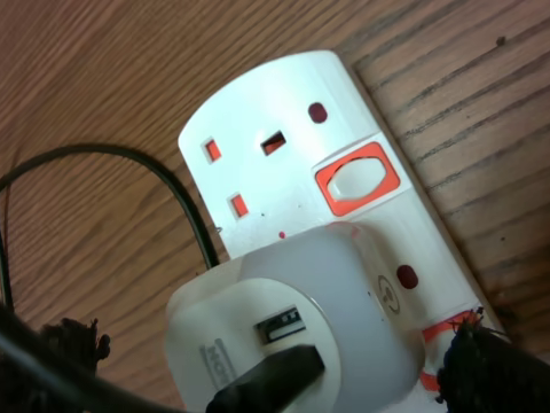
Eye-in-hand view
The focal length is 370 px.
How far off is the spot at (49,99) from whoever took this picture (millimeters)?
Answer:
The spot at (49,99) sits about 216 millimeters away.
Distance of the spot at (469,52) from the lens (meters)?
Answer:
I'd estimate 0.115 meters.
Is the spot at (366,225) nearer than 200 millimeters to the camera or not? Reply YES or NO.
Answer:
YES
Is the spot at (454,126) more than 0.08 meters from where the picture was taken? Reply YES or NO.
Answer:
YES
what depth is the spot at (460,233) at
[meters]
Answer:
I'd estimate 0.120 meters.
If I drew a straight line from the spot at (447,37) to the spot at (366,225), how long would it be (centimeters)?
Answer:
They're about 6.7 centimeters apart.
